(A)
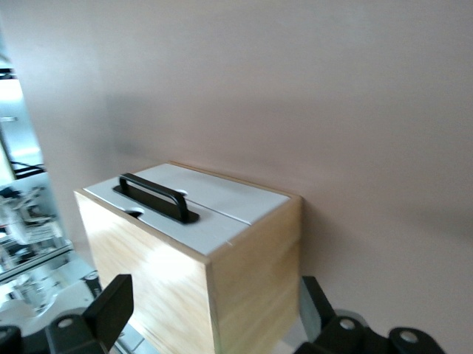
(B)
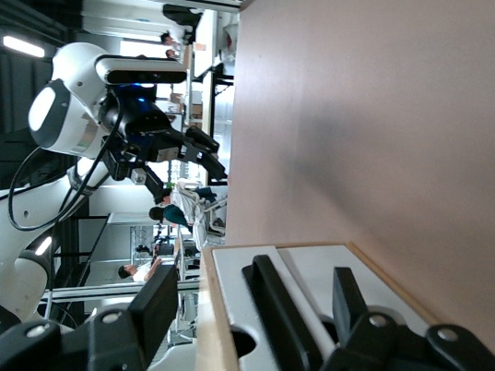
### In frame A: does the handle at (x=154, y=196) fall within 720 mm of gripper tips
yes

